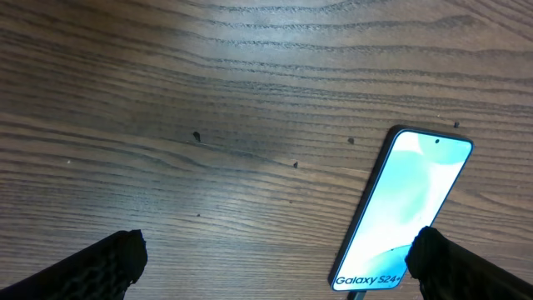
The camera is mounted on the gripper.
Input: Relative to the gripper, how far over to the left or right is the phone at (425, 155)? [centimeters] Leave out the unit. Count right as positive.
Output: 11.8
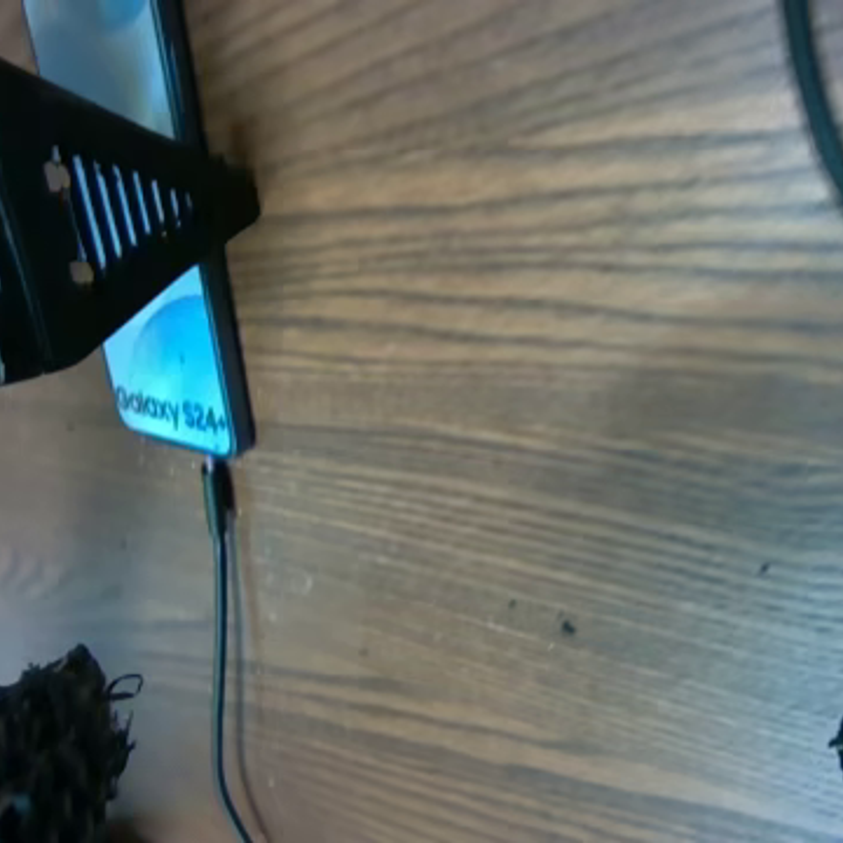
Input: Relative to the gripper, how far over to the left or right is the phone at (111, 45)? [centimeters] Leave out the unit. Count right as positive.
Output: -12.1
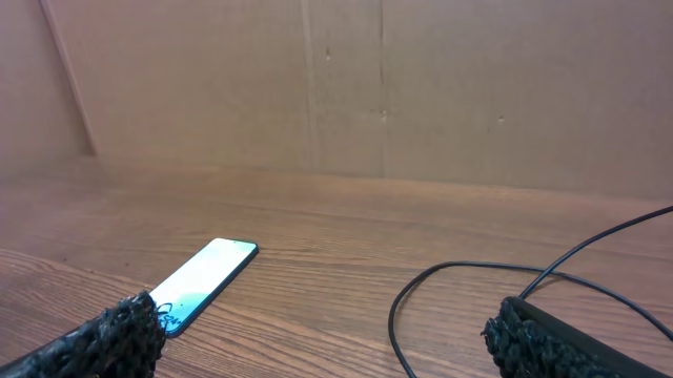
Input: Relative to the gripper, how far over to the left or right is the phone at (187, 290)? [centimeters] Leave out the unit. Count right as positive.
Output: -16.7
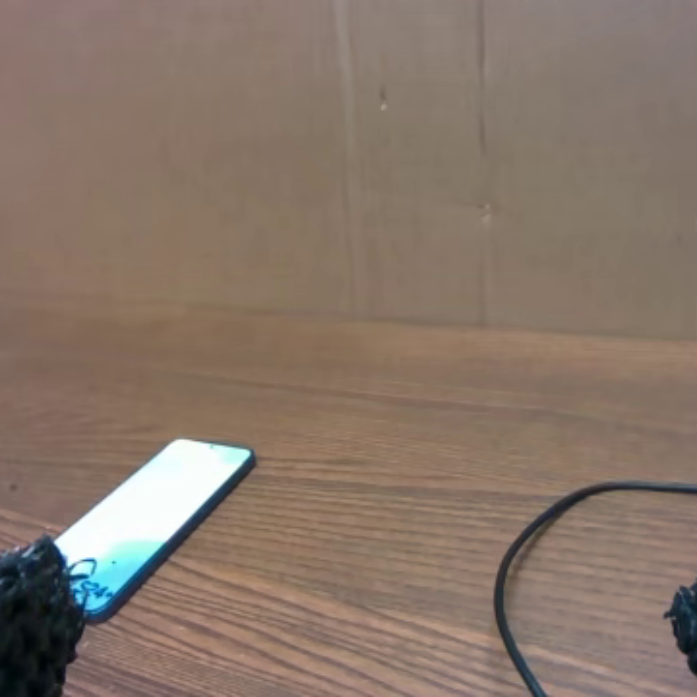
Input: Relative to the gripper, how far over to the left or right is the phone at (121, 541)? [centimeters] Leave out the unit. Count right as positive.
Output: -16.7
